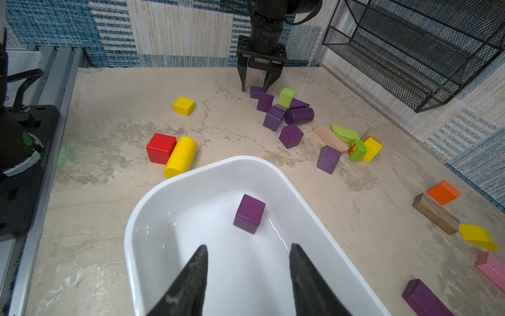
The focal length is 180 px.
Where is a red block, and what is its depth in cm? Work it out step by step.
Pixel: (162, 144)
Edges: (153, 162), (166, 135)
Size in the image = sqrt((166 - 153)^2 + (162 - 135)^2) = 30 px
True size: about 4.1 cm
Distance = focal length * true size / size in the image = 180 * 4.1 / 30 = 24.6 cm
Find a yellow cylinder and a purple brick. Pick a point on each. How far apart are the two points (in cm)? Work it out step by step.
Yellow cylinder: pixel (177, 166), depth: about 23.3 cm
Purple brick: pixel (251, 207), depth: about 21.4 cm
Difference in the image plane: about 10.7 cm
Depth difference = 23.3 - 21.4 = 1.9 cm
Distance = sqrt(difference in the image plane^2 + depth difference^2) = sqrt(10.7^2 + 1.9^2) = 10.9 cm
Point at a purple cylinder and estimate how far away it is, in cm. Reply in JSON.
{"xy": [300, 115], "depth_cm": 37.3}
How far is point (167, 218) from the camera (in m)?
0.202
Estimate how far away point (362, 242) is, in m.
0.251
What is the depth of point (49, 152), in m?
0.241
